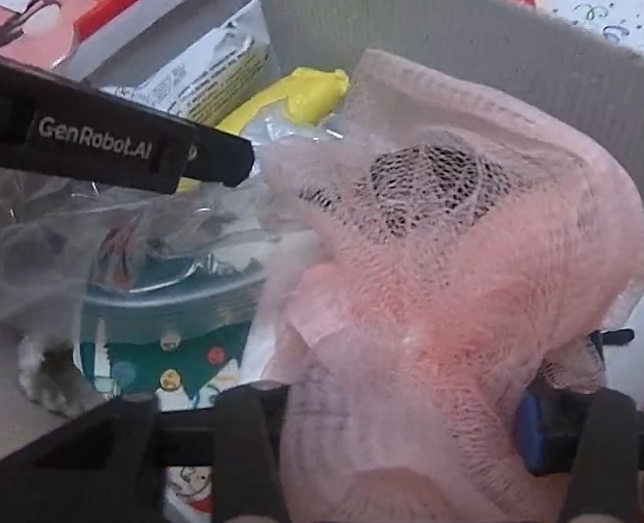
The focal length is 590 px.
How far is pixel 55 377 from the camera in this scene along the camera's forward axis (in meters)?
0.191

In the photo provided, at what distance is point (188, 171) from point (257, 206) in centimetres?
3.6

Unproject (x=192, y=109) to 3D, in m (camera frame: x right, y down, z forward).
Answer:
(-0.057, -0.064, 0.243)

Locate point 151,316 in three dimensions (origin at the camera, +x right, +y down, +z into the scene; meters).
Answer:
(-0.053, 0.017, 0.176)

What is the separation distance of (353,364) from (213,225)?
0.081 meters

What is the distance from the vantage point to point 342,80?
9.79 inches

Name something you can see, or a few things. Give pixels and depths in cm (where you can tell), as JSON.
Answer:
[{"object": "pink mesh puff", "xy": [464, 241]}, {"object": "box", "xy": [519, 60], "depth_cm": 19.6}]

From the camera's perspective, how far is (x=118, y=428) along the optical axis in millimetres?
90

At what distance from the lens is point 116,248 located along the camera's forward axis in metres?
0.179

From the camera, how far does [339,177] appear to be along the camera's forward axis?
159mm

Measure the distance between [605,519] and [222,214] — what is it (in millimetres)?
147

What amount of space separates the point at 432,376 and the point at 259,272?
74 millimetres

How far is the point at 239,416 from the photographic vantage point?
0.095 m

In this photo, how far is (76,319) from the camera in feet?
0.581

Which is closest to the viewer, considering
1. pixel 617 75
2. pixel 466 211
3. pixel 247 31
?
pixel 466 211

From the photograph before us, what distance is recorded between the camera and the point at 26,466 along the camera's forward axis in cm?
7.5

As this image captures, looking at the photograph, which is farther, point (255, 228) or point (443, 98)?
point (255, 228)

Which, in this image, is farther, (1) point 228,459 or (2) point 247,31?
(2) point 247,31
